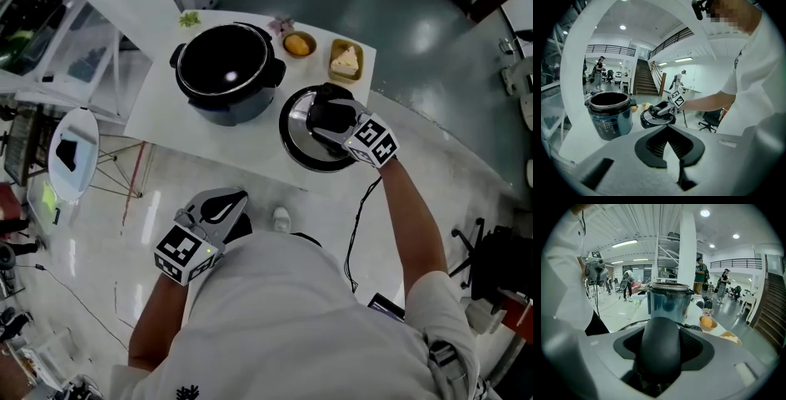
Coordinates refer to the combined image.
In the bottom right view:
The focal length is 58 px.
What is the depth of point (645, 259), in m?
4.148
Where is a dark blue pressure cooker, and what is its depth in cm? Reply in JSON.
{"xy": [669, 301], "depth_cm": 24.4}
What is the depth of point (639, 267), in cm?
519.4
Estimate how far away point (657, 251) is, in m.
0.925
